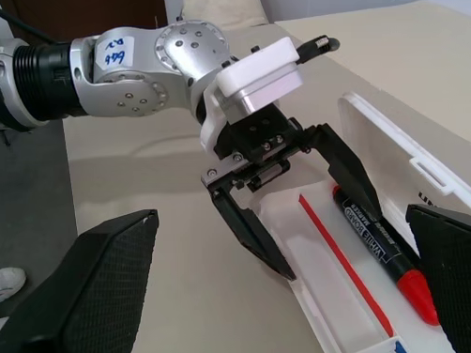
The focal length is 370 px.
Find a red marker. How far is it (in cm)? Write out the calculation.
Position in the image: (409, 280)
Endpoints: (379, 261), (398, 247)
Apparent span = √((398 - 379)² + (261 - 247)²) = 24 px
True span ≈ 1.6 cm
Depth = focal length × true span / apparent span = 370 × 1.6 / 24 = 24.7 cm
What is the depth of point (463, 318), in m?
0.076
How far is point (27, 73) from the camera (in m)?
0.268
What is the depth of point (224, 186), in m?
0.242
